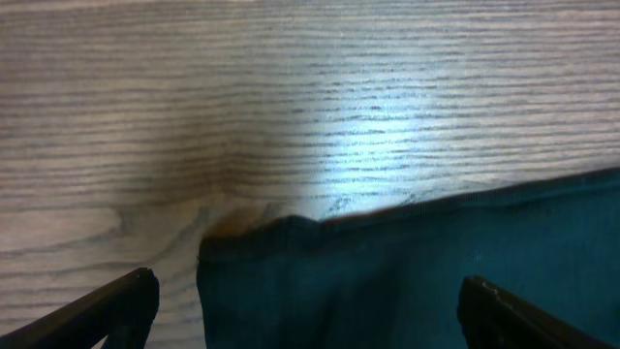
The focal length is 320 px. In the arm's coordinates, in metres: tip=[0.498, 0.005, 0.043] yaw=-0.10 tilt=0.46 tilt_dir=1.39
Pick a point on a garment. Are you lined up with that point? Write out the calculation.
Garment: at (341, 282)
Spot straight below the gripper: (304, 248)
Offset right in the picture ~ 0.018 m
Offset up in the picture ~ -0.016 m
Picture right, in the arm's axes = (cos(yaw), sin(yaw)) = (cos(-0.10), sin(-0.10)) = (0.995, -0.100)
Picture up, in the arm's axes = (-sin(yaw), cos(yaw)) = (0.100, 0.995)
Move = offset right * picture right + offset up * picture up = 0.018 * (0.995, -0.100) + (-0.016) * (0.100, 0.995) = (0.016, -0.018) m
New position = tip + move = (0.498, 0.005) + (0.016, -0.018) = (0.514, -0.013) m
Distance to move = sqrt(0.016**2 + (-0.018)**2) = 0.024 m
Lined up (within 0.02 m)? 0.024 >= 0.02, so no
